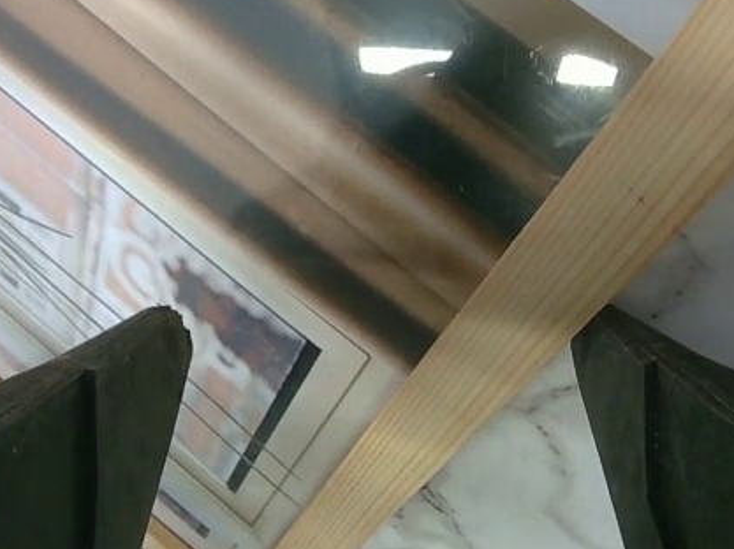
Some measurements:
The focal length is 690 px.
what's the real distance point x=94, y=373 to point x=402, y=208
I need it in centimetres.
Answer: 7.5 cm
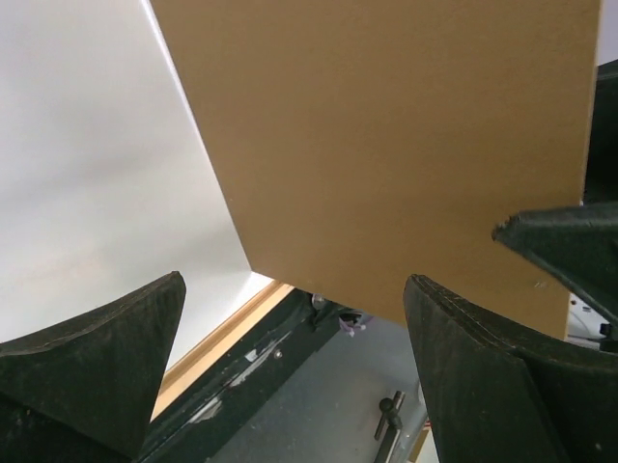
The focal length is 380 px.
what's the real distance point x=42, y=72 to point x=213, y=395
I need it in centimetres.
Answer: 33.2 cm
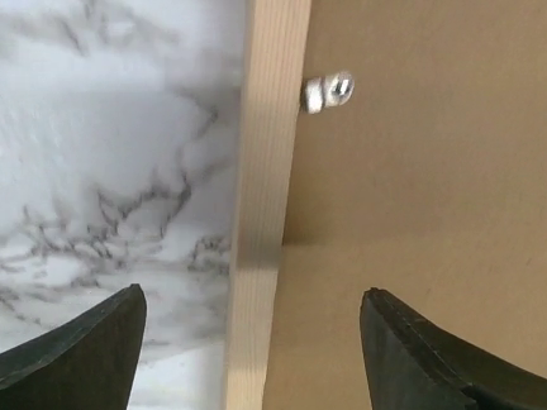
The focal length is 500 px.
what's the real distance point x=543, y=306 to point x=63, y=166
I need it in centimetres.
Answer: 19.8 cm
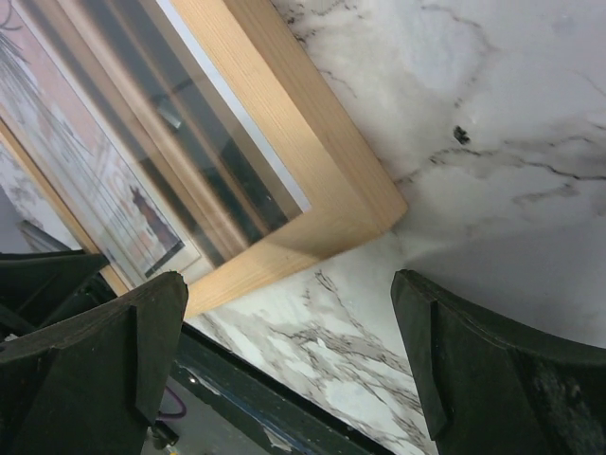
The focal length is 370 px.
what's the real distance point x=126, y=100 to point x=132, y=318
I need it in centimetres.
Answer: 15.2 cm
